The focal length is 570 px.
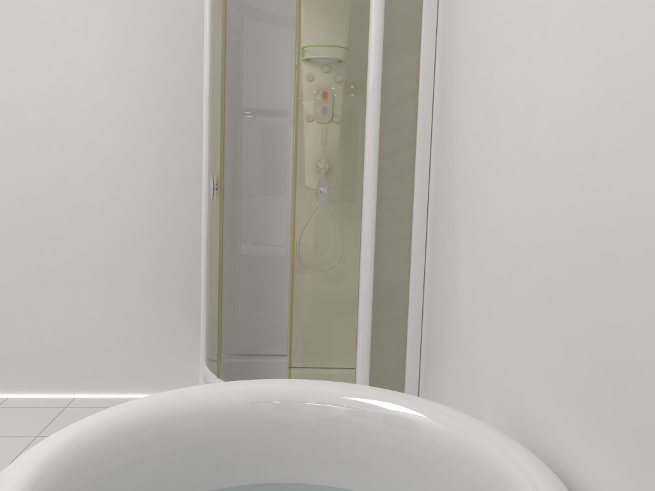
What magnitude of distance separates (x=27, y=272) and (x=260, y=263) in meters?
1.18

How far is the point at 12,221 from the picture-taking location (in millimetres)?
2865

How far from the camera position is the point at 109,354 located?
2972mm

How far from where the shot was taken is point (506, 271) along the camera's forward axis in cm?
140

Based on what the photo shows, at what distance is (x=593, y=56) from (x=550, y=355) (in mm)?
584

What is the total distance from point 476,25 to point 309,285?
105 cm

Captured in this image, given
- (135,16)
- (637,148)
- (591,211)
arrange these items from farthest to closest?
(135,16)
(591,211)
(637,148)

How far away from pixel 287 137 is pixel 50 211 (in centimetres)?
126

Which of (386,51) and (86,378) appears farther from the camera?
(86,378)

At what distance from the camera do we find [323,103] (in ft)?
6.74

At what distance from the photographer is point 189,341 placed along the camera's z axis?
118 inches

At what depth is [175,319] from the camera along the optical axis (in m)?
2.98

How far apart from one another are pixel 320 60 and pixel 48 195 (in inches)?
65.5

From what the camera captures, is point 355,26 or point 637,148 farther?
point 355,26

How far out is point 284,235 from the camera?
2.96 m

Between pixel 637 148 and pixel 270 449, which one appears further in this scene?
pixel 270 449

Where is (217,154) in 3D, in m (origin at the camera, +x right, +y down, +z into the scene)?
(-0.46, -0.38, 2.39)

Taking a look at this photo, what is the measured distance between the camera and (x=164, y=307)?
297 cm

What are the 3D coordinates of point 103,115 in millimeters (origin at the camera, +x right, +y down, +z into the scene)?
(-1123, -654, 2851)

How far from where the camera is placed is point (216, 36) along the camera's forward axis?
7.76 ft

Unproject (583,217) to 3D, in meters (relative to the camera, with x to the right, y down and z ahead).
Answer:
(0.47, -0.05, 1.05)

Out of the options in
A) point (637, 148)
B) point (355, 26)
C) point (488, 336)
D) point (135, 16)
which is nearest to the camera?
point (637, 148)

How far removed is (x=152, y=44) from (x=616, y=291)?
2.57 metres
